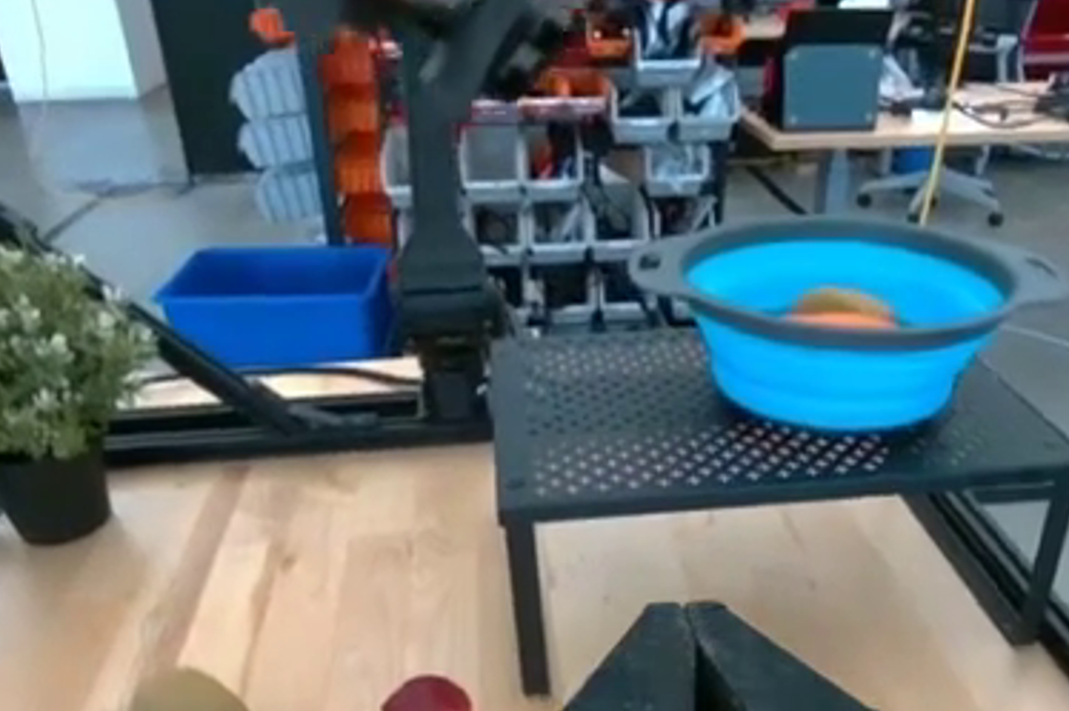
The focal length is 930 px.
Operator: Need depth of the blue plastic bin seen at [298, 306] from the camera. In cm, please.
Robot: Looks like 229.9 centimetres.
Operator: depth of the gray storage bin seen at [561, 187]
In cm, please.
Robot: About 228.5 centimetres.
